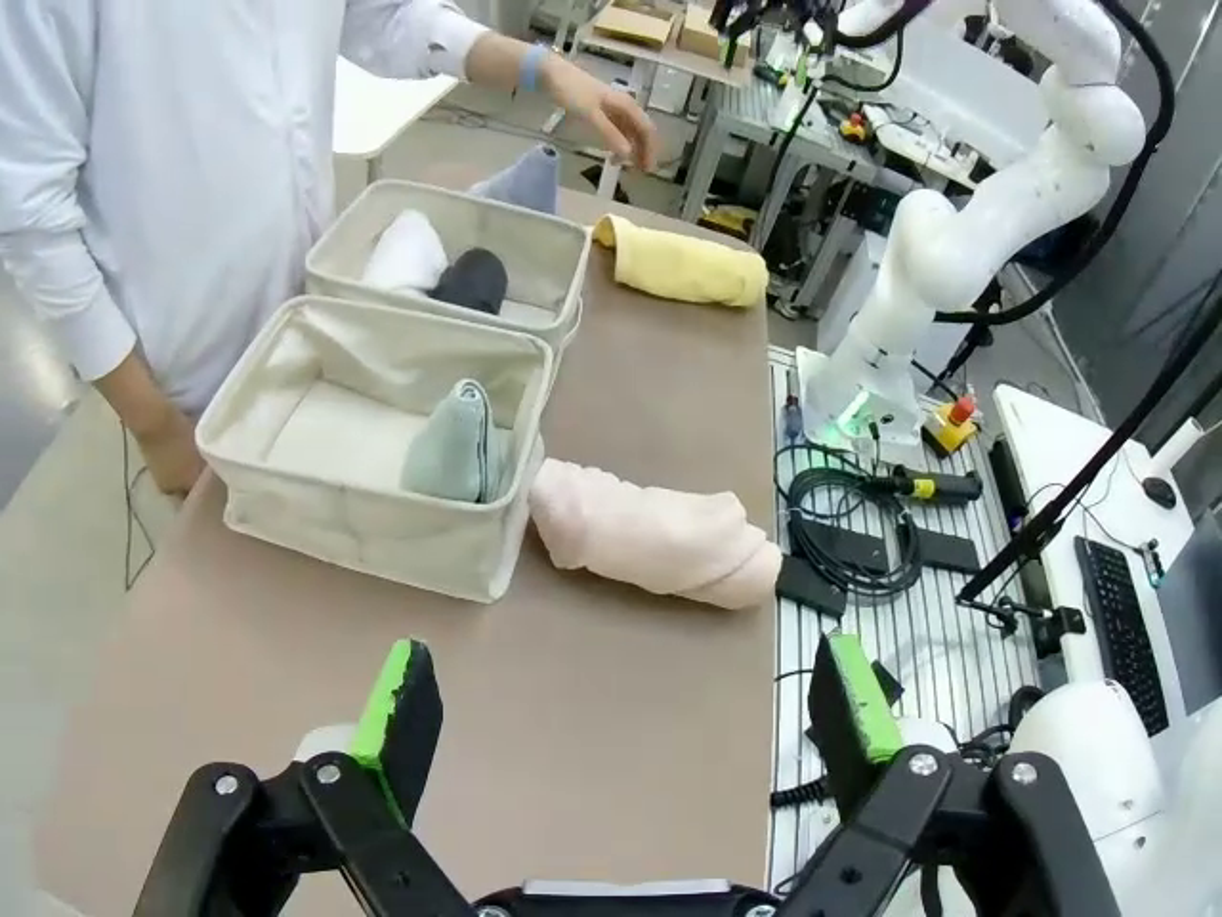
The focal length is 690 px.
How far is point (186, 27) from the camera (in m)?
0.458
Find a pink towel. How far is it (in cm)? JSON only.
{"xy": [650, 541], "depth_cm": 59.7}
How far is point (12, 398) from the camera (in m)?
1.560
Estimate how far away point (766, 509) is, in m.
0.764
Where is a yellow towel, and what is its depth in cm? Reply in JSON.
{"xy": [686, 264], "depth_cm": 95.1}
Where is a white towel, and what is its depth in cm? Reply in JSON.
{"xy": [405, 255], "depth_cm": 77.3}
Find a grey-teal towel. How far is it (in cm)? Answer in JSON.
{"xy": [455, 446], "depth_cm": 50.1}
